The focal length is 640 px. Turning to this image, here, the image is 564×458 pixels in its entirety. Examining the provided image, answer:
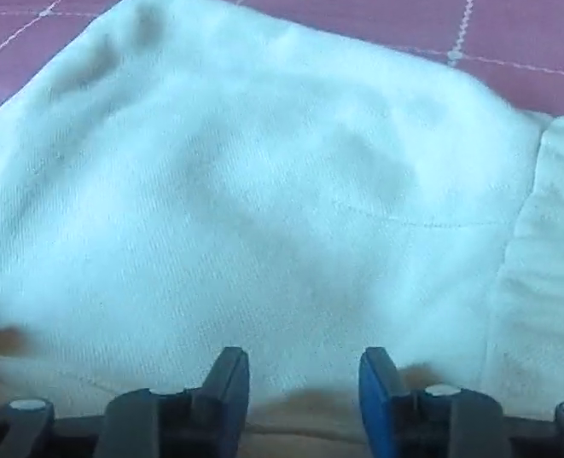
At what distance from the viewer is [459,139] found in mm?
215

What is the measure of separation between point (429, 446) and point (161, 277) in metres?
0.118

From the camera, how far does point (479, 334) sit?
162mm

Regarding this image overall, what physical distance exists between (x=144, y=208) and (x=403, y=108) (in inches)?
4.33

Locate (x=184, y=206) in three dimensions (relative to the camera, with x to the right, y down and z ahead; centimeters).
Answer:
(-3.6, -0.8, 23.4)

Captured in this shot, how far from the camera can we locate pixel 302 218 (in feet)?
0.745

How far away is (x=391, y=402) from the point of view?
10.9cm

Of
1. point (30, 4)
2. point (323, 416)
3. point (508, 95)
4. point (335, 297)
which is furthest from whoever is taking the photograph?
point (30, 4)

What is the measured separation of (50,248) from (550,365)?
176mm

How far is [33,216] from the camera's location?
23.9 centimetres

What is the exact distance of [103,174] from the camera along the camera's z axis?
250 mm

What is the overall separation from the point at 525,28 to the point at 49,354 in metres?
0.330

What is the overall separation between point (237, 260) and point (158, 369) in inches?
1.91

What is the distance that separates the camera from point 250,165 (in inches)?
9.83

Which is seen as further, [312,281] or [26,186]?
[26,186]

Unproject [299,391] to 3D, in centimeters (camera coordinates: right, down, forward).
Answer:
(0.5, 4.3, 16.6)

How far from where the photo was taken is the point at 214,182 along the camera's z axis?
244mm

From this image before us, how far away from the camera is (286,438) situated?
155 mm

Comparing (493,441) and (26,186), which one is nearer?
(493,441)

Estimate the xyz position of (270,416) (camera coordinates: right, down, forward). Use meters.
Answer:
(-0.003, 0.049, 0.161)

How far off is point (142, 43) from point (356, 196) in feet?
0.510

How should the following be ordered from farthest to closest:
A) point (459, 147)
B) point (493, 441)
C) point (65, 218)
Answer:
point (65, 218)
point (459, 147)
point (493, 441)
